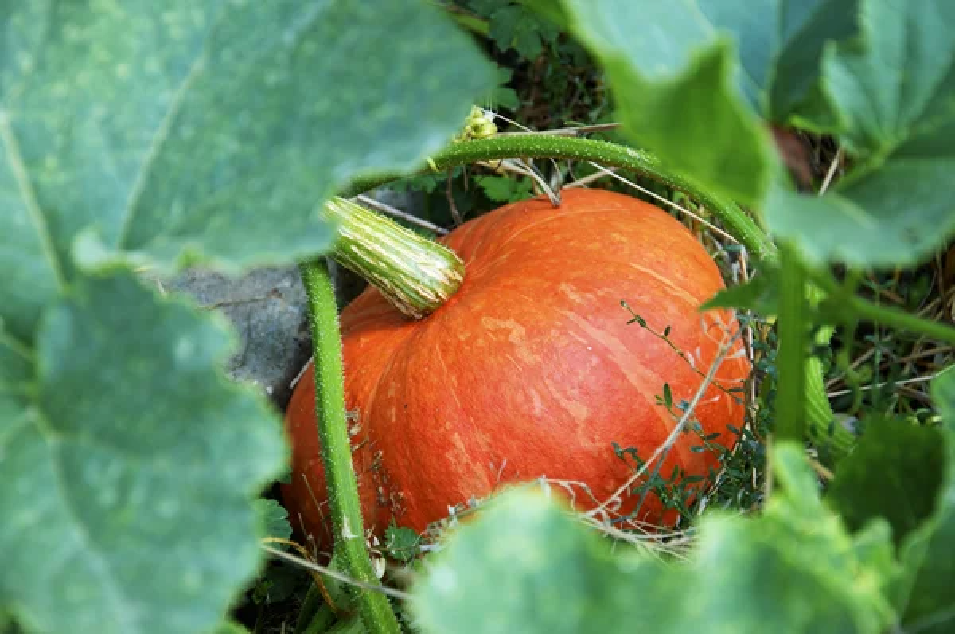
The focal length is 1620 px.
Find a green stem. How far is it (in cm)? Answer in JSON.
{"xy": [653, 172], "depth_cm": 80.4}
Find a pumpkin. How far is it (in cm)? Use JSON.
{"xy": [529, 368], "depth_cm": 77.6}
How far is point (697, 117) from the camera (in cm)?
50.2
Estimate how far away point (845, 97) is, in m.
0.53
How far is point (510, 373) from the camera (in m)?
0.78
